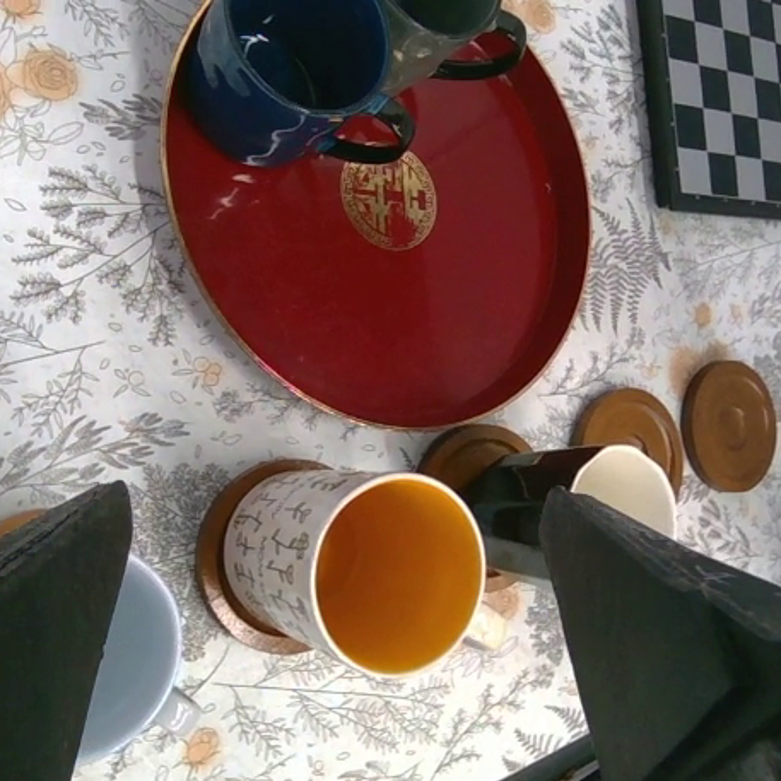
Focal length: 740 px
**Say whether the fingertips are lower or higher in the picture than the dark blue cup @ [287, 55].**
The fingertips are lower in the picture.

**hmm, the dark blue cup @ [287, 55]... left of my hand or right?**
The dark blue cup @ [287, 55]? left.

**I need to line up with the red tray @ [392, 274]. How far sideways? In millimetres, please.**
Should be 29mm right.

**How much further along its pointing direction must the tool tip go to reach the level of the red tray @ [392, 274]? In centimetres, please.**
About 28.6cm, forward only.

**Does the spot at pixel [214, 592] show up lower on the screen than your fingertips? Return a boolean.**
True.

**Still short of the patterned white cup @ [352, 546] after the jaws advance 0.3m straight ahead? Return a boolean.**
False

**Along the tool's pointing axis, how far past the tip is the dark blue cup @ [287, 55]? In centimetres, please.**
That'd be 36.0cm.

